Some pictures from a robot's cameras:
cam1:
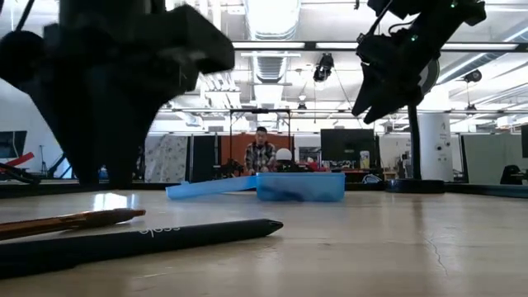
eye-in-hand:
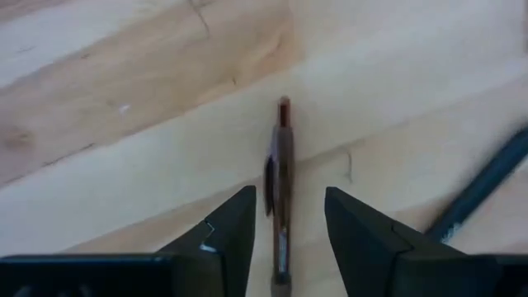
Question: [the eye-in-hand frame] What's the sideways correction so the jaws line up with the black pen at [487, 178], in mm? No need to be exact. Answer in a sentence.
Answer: Taken left-right from the claw, the black pen at [487, 178] is located 109 millimeters right.

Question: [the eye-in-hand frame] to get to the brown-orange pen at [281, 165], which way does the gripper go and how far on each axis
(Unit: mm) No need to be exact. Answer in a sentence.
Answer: In the end effector's own frame, reaching the brown-orange pen at [281, 165] takes a move of 2 millimeters left, 2 millimeters up and 30 millimeters forward.

